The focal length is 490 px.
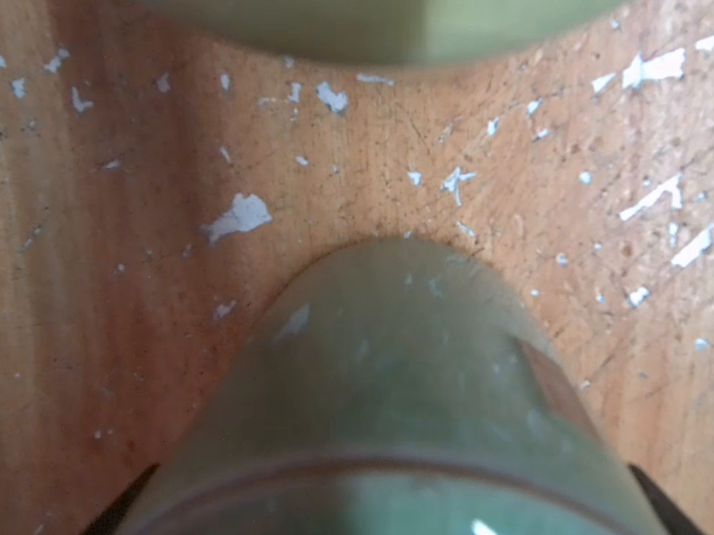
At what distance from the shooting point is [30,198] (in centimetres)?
13.7

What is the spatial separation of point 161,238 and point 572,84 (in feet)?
0.366

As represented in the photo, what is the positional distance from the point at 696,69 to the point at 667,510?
0.288 feet

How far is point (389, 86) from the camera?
11.5 cm

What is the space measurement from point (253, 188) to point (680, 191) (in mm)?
106

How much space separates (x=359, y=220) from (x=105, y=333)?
80 mm

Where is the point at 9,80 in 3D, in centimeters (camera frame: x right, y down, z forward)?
(-8.9, -4.6, 12.8)

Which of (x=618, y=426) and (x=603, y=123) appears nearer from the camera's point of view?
(x=603, y=123)

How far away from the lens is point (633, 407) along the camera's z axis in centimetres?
13.0

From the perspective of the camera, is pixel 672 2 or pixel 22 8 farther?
pixel 22 8

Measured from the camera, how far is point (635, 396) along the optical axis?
0.129 metres

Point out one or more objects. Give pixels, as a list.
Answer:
- green tea canister [385,470]

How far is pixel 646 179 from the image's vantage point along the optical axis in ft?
0.370

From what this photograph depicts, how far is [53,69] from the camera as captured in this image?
0.126 m

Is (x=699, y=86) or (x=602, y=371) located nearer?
(x=699, y=86)

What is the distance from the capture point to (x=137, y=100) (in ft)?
0.410

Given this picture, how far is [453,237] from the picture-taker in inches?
4.87

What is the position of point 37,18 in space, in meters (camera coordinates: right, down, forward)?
(-0.080, -0.059, 0.122)
